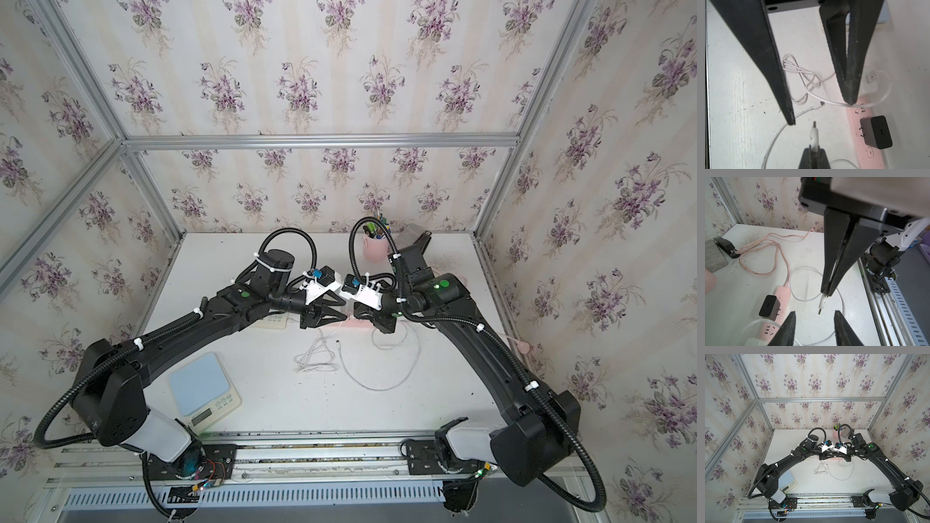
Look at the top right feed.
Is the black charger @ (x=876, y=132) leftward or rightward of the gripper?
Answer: Hmm, right.
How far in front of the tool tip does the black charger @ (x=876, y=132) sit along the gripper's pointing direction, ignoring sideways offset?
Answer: Close to 11.8 centimetres.
